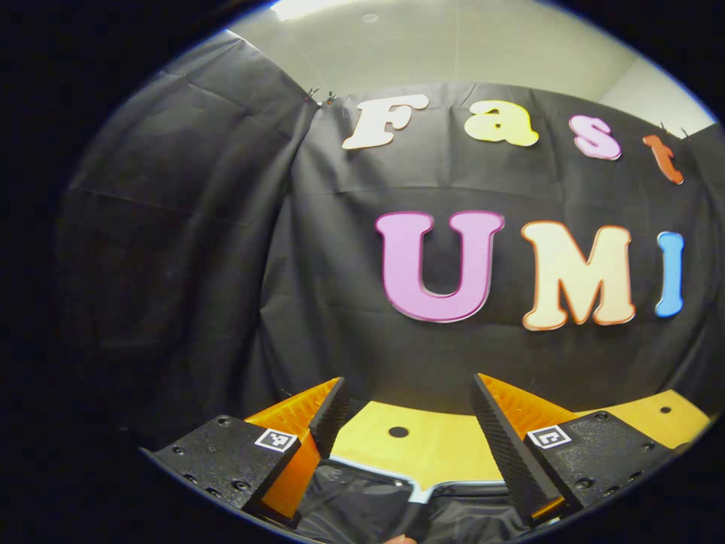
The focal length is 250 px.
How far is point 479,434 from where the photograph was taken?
0.414 m

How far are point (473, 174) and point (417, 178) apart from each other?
6.20 inches

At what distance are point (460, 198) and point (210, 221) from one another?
2.333 feet

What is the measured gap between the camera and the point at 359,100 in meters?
0.764

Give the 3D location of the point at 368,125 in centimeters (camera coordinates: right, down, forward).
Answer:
(-0.6, -59.3, 72.2)

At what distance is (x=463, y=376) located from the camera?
21.25 inches

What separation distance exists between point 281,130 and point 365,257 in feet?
2.153

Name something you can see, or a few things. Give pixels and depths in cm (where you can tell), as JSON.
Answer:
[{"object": "suitcase", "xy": [371, 506]}, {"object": "table", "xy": [447, 453], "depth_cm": 36.7}]

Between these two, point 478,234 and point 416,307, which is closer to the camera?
point 478,234

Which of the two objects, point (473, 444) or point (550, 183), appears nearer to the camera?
point (473, 444)

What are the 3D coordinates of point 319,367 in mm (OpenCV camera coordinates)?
(-152, 351, 733)

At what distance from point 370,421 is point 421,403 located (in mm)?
164

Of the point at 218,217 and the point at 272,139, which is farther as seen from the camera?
the point at 272,139

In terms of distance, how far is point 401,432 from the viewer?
0.476 metres

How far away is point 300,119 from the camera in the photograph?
2.596 feet

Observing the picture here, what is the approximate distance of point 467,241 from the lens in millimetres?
537

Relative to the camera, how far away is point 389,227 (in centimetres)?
63.3

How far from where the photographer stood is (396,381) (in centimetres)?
61.9
